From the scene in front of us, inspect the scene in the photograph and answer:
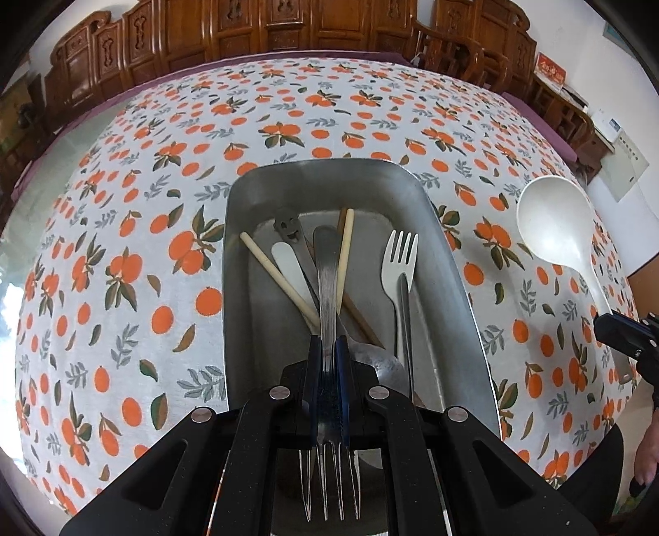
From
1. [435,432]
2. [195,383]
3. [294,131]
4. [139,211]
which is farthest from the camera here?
[294,131]

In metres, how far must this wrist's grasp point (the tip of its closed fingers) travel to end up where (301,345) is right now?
0.029

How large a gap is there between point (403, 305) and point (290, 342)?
0.079m

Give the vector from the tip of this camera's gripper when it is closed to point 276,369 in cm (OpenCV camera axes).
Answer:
(-3.2, 2.0, 1.5)

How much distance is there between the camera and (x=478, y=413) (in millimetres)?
107

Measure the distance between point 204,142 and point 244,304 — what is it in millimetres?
224

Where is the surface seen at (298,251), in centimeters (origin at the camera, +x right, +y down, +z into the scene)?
(-2.0, -1.9, 16.4)

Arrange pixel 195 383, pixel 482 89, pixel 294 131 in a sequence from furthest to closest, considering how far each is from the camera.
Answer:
pixel 482 89 > pixel 294 131 > pixel 195 383

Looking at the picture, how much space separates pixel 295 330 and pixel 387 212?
116 mm

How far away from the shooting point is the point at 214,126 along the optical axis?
25.8cm

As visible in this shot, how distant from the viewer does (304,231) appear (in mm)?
188

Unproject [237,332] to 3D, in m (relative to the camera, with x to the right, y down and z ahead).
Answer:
(-0.048, 0.027, 0.124)

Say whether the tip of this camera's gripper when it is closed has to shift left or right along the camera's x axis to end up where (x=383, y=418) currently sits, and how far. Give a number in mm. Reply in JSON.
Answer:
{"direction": "right", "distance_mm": 17}

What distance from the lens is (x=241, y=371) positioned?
0.116 meters

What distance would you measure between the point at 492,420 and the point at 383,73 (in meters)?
0.573

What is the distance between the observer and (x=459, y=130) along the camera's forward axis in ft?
0.972

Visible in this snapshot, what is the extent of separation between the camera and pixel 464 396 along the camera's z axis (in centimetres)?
12.3

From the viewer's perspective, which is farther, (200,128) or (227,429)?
(200,128)

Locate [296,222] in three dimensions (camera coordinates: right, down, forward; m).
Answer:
(-0.024, -0.041, 0.177)

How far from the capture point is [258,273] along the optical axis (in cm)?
17.2

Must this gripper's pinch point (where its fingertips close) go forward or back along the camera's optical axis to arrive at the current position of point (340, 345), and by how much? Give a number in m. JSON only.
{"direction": "back", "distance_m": 0.020}

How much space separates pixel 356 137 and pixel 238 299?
0.226 metres

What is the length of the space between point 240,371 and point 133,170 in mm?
288

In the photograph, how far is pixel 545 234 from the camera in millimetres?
116

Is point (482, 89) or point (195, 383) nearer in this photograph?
point (195, 383)

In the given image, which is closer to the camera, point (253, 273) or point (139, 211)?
point (253, 273)

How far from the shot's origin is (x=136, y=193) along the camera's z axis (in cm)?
20.6
